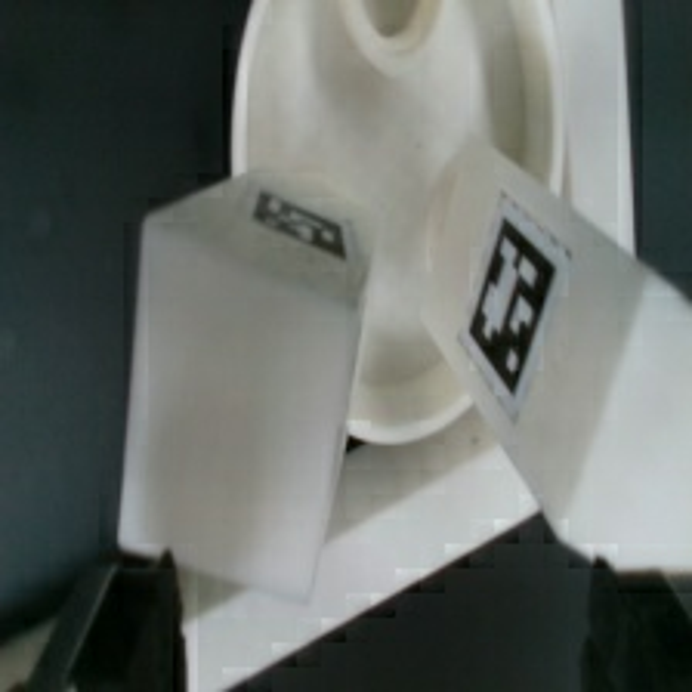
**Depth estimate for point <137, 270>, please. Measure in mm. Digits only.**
170

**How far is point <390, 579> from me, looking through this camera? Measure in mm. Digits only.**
180

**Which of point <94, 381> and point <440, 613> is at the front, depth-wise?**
point <94, 381>

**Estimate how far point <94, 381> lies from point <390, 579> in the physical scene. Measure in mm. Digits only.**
115

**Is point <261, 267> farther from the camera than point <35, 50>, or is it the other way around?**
point <35, 50>

